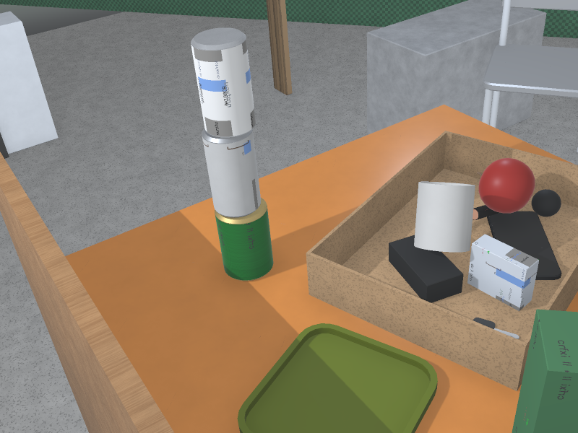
Measured from the camera, the closer of point (323, 353) and the ball at pixel (546, 203) is point (323, 353).
Measured from the camera, the box at pixel (502, 271) is 33.3 inches away.
The camera is separated from point (391, 390) by 30.1 inches.
